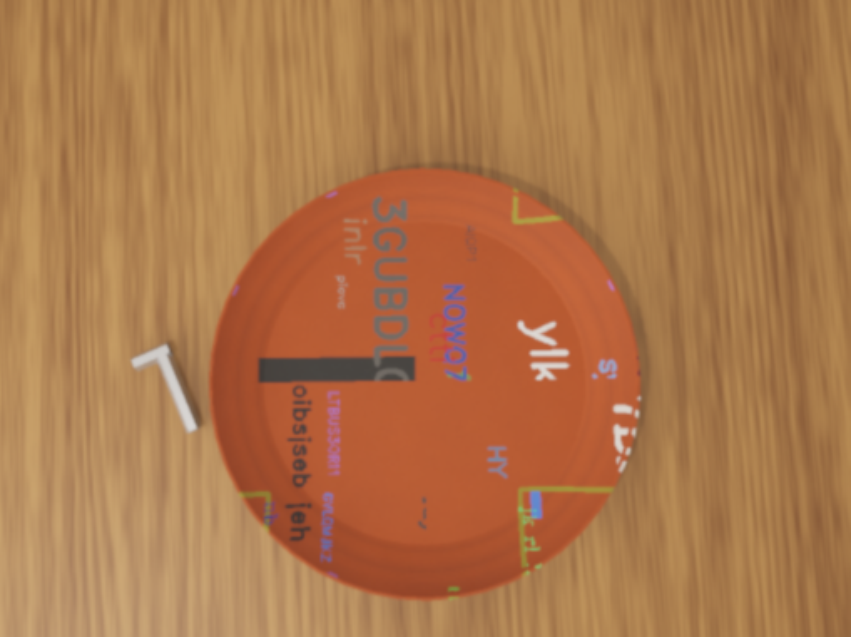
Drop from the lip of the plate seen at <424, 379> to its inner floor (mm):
12 mm
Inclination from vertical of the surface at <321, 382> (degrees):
90 degrees
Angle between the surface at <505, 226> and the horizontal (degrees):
27 degrees
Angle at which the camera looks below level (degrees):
84 degrees
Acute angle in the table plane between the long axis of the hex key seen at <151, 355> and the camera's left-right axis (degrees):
66 degrees
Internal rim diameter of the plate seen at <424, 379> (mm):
168 mm
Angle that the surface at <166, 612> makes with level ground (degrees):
0 degrees
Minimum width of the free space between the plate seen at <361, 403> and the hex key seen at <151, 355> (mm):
13 mm
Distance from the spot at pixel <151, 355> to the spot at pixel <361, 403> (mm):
88 mm
